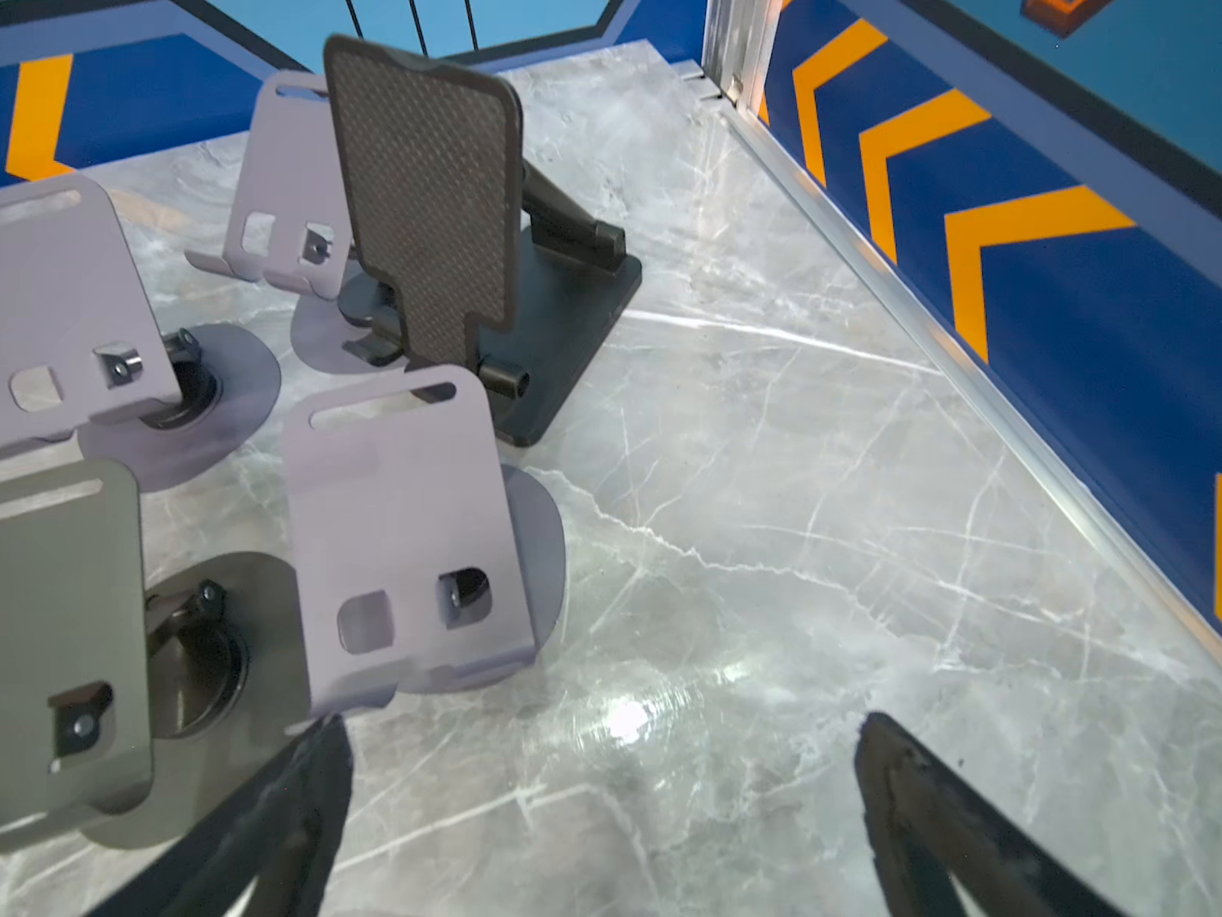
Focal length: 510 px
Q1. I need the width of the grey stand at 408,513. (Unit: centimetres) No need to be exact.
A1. 9

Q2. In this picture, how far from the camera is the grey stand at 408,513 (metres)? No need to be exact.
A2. 0.14

